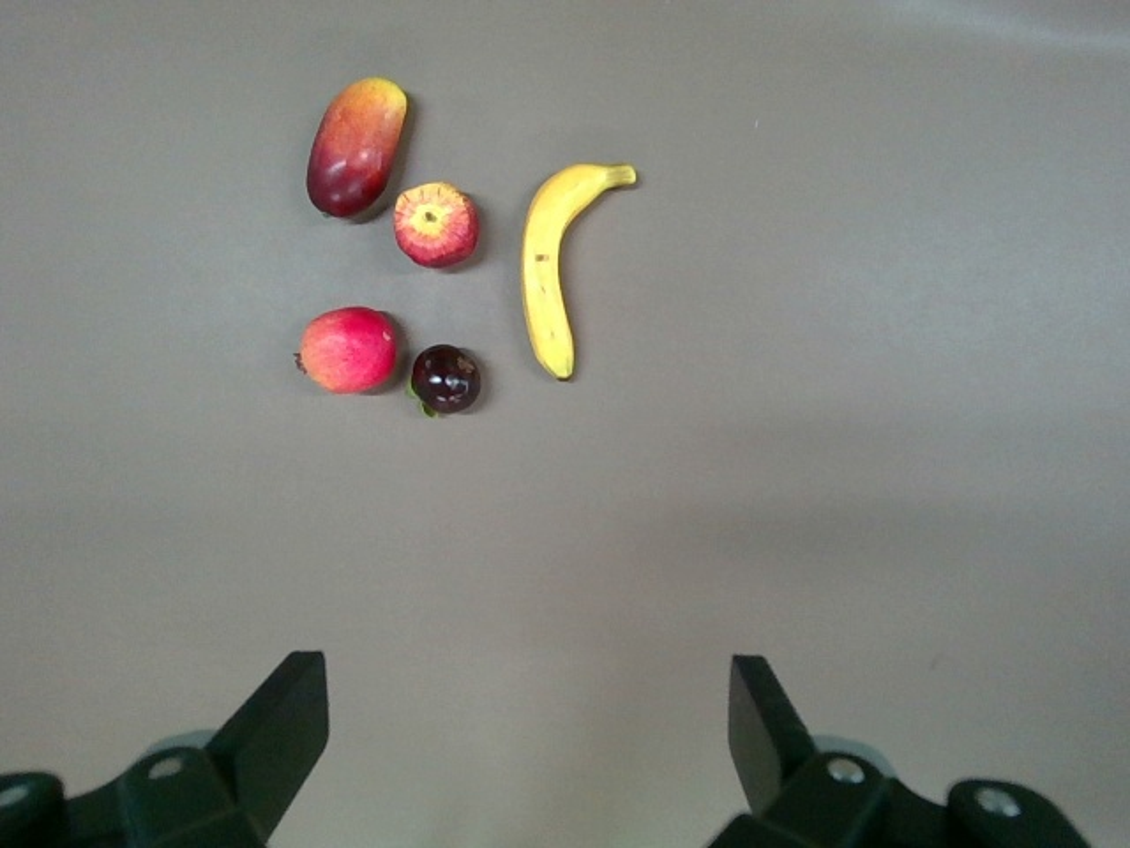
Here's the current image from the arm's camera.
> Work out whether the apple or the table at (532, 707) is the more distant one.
That's the table.
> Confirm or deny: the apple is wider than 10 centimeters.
Nope
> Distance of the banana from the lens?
Looks like 58.1 centimeters.
